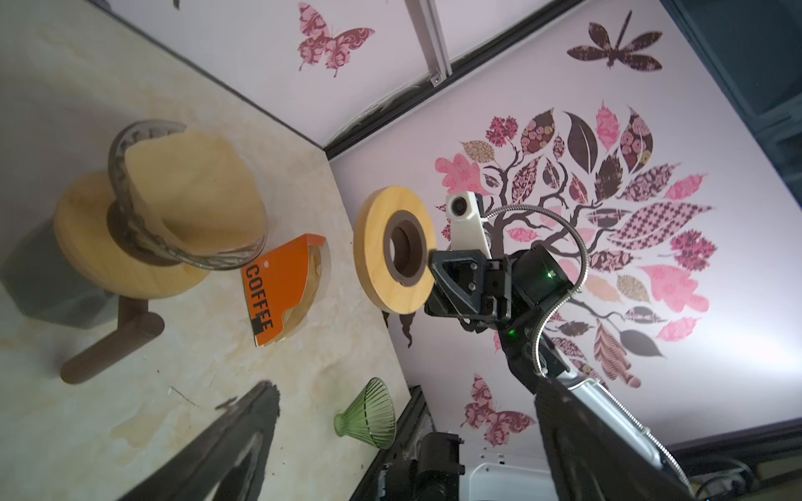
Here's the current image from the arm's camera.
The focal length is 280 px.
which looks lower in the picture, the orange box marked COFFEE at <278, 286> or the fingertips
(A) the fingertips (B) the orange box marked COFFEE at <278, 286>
(A) the fingertips
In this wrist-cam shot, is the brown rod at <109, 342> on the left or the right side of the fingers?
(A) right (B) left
(B) left
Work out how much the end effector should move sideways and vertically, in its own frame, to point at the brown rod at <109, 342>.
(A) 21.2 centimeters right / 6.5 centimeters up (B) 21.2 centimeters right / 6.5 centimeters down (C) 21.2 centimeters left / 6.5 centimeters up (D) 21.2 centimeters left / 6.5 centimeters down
(D) 21.2 centimeters left / 6.5 centimeters down
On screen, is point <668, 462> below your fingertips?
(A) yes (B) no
(A) yes
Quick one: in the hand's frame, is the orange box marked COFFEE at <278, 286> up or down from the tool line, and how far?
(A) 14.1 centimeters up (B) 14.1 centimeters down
(B) 14.1 centimeters down
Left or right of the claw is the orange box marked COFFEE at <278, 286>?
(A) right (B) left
(B) left
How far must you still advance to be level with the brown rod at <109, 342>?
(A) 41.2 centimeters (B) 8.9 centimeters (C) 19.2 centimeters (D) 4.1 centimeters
(B) 8.9 centimeters
